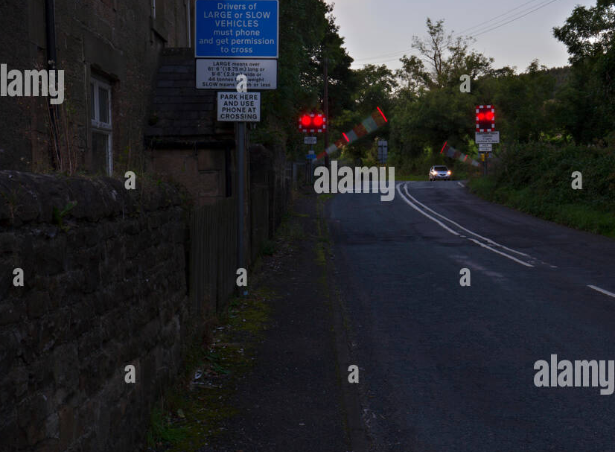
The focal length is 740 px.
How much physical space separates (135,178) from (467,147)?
212 ft

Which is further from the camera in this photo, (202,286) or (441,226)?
(441,226)

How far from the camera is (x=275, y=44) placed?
11.5 meters

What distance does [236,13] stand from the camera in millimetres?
11447

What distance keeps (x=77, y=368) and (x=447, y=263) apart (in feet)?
40.9

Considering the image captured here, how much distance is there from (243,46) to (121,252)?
6.88m

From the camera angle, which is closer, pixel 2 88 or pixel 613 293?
pixel 2 88

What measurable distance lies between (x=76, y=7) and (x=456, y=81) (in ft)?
227

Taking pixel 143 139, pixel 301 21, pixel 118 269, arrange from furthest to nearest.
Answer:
pixel 301 21 → pixel 143 139 → pixel 118 269

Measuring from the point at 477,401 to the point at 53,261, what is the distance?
424 cm

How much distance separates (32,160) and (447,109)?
209ft

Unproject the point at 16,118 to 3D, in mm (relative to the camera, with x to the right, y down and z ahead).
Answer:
(-2946, -1099, 7754)

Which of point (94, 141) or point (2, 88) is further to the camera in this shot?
point (94, 141)

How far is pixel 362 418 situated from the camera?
21.0ft

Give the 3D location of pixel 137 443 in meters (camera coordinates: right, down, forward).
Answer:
(-1.23, 1.58, 5.53)

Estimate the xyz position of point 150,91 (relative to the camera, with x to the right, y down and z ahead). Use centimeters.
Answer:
(-282, -243, 1356)

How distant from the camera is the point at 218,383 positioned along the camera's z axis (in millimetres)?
7503

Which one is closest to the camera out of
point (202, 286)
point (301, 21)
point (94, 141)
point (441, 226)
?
point (202, 286)

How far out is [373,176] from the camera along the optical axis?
65.2 metres

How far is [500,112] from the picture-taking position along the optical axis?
2206 inches

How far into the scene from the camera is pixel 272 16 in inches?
449

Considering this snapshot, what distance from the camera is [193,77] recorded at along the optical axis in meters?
14.3

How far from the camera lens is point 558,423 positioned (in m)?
6.14
